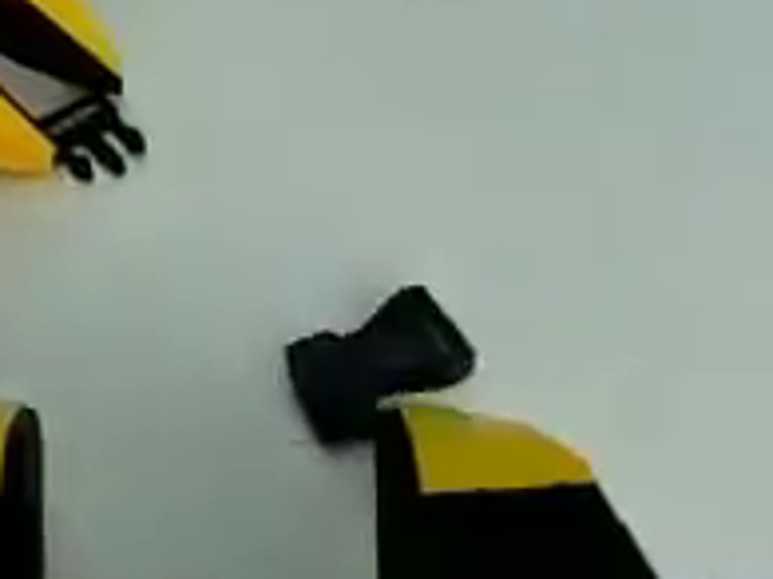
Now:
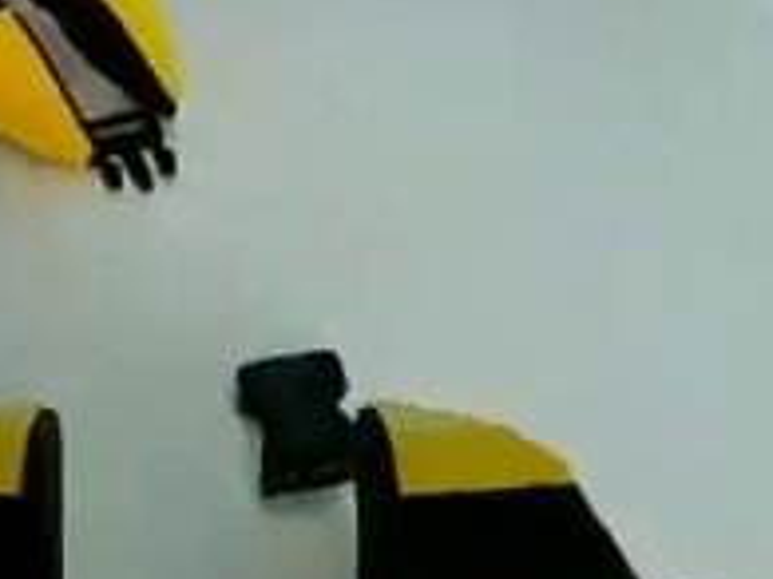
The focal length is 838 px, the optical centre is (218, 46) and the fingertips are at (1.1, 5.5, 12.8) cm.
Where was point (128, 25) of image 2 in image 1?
[49, 11]
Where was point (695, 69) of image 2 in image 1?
out of view
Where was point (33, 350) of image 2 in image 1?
[34, 360]
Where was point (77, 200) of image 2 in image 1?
[50, 205]
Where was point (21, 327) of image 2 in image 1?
[20, 343]
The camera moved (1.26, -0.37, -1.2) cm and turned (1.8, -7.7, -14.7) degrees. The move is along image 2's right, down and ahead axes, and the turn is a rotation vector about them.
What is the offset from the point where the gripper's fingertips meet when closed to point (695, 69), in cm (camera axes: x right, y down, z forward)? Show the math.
Same point in image 1: out of view, so can't triangulate
Depth ≈ 25.4 cm
Right of the camera ≈ 16.4 cm
Down from the camera ≈ 0.8 cm
From the fingertips = (right, down, depth) - fingertips = (16.4, 0.8, 25.4) - (1.1, 5.5, 12.8) = (15.3, -4.7, 12.6) cm
Would the fingertips close on that exact spot? no
